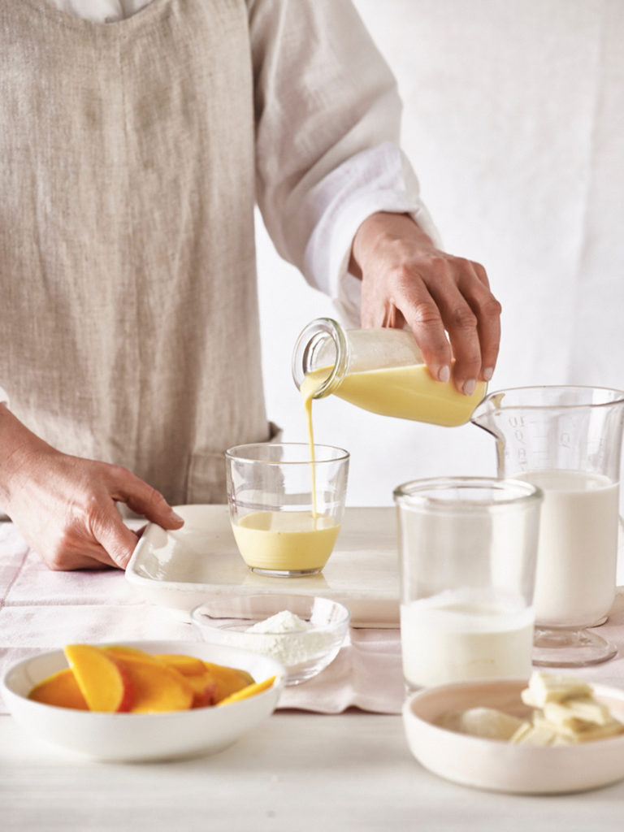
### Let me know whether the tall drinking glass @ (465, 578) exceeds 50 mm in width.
yep

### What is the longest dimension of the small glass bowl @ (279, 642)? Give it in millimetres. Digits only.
95

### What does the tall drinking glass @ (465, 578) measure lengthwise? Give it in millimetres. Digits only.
112

